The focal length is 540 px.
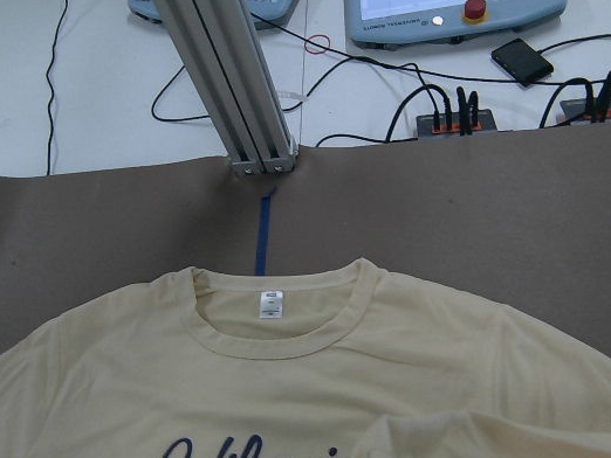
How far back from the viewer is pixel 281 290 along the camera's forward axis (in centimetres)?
50.6

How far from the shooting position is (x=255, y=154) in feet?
1.80

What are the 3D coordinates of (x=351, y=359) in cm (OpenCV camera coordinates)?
(3.9, 11.1, 46.0)

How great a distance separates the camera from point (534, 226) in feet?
1.60

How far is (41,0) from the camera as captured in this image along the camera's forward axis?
1.04 m

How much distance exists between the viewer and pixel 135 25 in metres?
0.94

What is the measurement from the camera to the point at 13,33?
3.291ft

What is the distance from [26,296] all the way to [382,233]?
36.9 cm

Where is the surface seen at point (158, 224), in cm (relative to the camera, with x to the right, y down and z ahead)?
(-15.5, -0.4, 57.3)

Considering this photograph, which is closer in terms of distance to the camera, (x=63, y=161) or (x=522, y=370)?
(x=522, y=370)

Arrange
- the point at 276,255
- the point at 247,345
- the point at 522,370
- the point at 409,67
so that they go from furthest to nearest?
the point at 409,67, the point at 276,255, the point at 247,345, the point at 522,370

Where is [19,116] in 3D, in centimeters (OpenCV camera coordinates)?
(-46.1, -18.2, 87.7)

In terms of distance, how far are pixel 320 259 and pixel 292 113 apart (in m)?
0.32

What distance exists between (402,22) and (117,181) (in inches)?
17.71

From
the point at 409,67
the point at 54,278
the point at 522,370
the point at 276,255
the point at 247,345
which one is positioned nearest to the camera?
the point at 522,370

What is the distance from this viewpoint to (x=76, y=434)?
471mm

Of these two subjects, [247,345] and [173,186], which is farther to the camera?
[173,186]

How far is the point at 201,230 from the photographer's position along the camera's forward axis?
0.56 metres

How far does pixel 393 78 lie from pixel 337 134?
12.1 centimetres

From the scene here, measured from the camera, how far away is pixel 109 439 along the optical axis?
0.46 m

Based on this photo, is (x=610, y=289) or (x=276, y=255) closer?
(x=610, y=289)

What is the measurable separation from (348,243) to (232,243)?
0.384 ft

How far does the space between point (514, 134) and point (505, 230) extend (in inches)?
4.44
